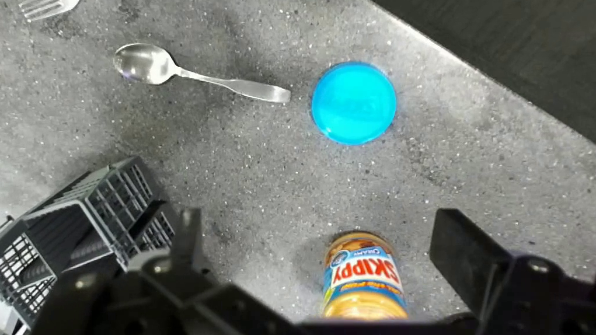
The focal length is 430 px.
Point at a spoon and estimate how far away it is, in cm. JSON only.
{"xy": [145, 65], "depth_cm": 40.2}
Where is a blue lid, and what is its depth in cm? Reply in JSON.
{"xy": [355, 92], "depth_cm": 37.4}
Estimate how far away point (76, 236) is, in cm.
42.3
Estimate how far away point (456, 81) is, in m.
0.372
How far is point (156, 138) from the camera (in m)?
0.452
